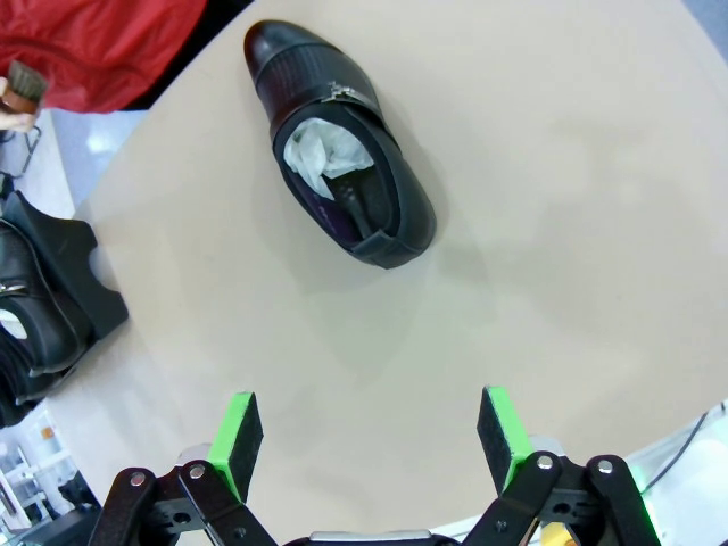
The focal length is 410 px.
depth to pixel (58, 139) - 1.884 metres
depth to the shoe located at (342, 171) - 0.334 metres
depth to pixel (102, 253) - 0.511 metres
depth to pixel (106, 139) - 1.706 metres
